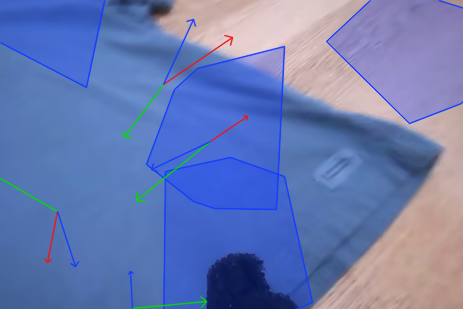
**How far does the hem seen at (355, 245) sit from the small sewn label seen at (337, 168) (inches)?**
2

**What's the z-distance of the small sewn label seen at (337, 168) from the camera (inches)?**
9

